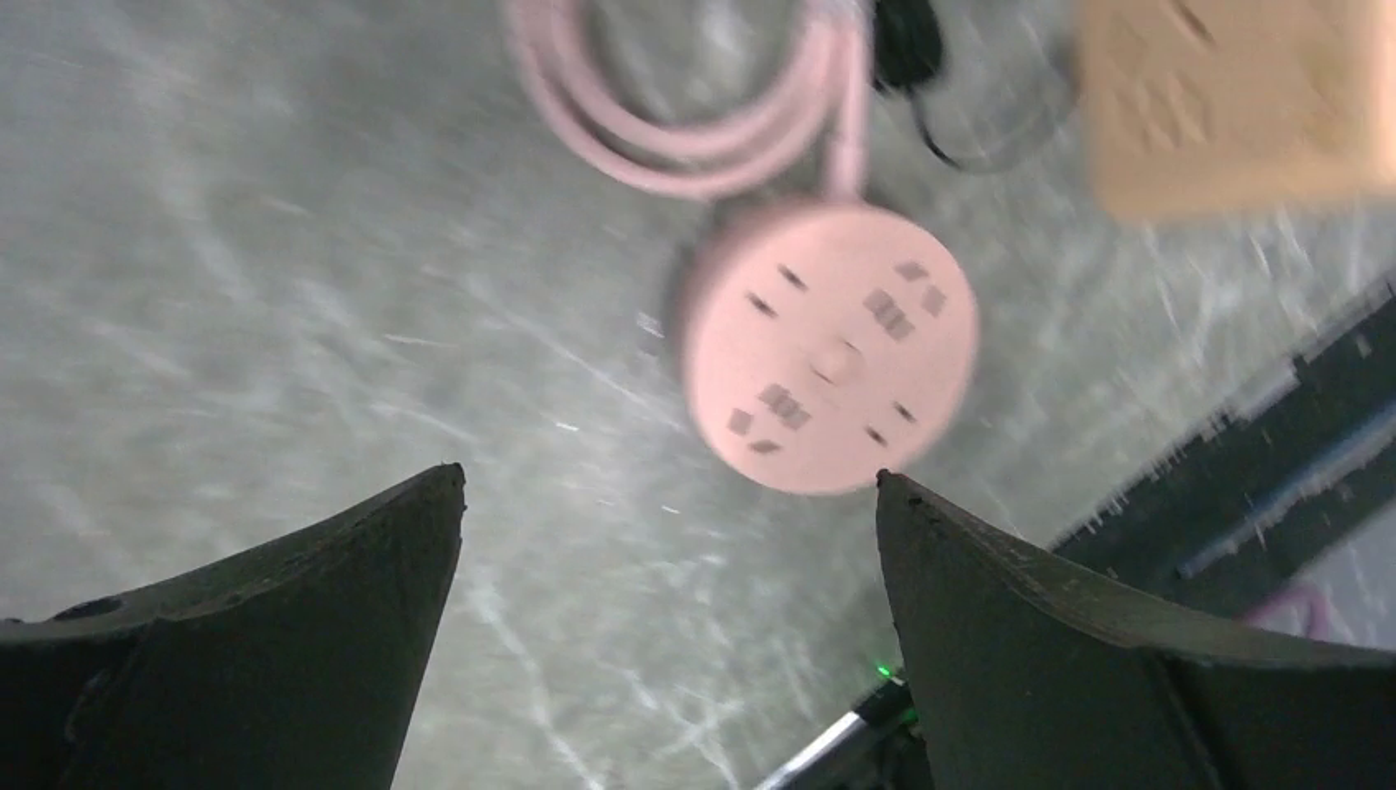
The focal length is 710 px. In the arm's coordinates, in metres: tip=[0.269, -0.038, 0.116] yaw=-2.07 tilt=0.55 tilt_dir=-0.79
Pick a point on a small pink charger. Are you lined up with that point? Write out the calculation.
Small pink charger: at (827, 336)
Spot straight below the gripper: (626, 338)
Offset right in the picture ≈ 0.063 m
Offset up in the picture ≈ 0.007 m
Picture right, in the arm's axes = (cos(yaw), sin(yaw)) = (cos(-2.07), sin(-2.07)) = (-0.479, -0.878)
Picture up, in the arm's axes = (-sin(yaw), cos(yaw)) = (0.878, -0.479)
Move = offset right × picture right + offset up × picture up = 0.063 × (-0.479, -0.878) + 0.007 × (0.878, -0.479) = (-0.024, -0.059) m
Target = tip + move = (0.269, -0.038) + (-0.024, -0.059) = (0.245, -0.097) m
Distance to move = √((-0.024)² + (-0.059)²) = 0.064 m
Lined up (within 0.02 m)? 0.064 ≥ 0.02, so no
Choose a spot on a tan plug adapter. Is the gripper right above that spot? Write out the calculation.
Tan plug adapter: at (1238, 89)
Spot straight below the gripper: (626, 338)
Offset right in the picture ≈ 0.094 m
Offset up in the picture ≈ 0.078 m
Picture right, in the arm's axes = (cos(yaw), sin(yaw)) = (cos(-2.07), sin(-2.07)) = (-0.479, -0.878)
Picture up, in the arm's axes = (-sin(yaw), cos(yaw)) = (0.878, -0.479)
Move = offset right × picture right + offset up × picture up = 0.094 × (-0.479, -0.878) + 0.078 × (0.878, -0.479) = (0.023, -0.120) m
Target = tip + move = (0.269, -0.038) + (0.023, -0.120) = (0.292, -0.158) m
Distance to move = √(0.023² + (-0.120)²) = 0.122 m
Lined up (within 0.02 m)? 0.122 ≥ 0.02, so no
